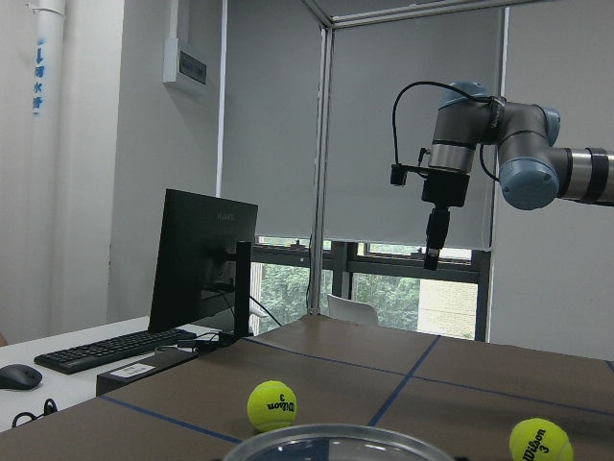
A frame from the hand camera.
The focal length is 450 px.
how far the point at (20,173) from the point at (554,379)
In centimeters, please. About 251 centimeters
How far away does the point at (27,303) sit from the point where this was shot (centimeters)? About 224 centimeters
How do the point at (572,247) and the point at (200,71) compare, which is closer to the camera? The point at (572,247)
